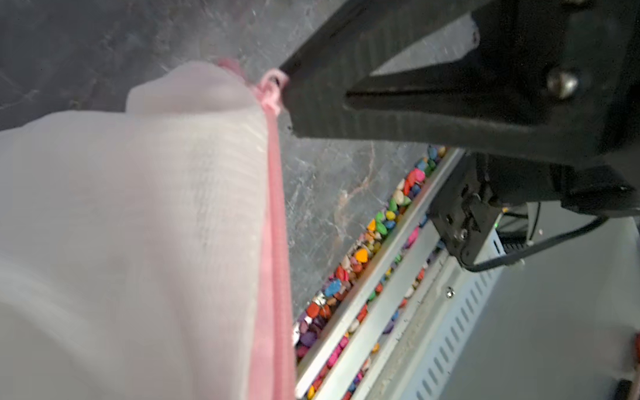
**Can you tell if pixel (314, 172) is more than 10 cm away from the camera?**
Yes

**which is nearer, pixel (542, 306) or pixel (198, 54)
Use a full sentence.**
Looking at pixel (542, 306) and pixel (198, 54), the camera sits closer to pixel (198, 54).

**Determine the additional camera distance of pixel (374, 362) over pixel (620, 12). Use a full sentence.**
From the viewpoint, pixel (374, 362) is farther than pixel (620, 12) by approximately 24.0 cm.

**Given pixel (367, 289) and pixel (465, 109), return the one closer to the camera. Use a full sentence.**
Comparing how far pixel (367, 289) and pixel (465, 109) are from the camera, the nearer is pixel (465, 109).

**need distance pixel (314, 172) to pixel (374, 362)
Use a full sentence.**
The vector from pixel (314, 172) to pixel (374, 362) has a length of 14.8 cm.

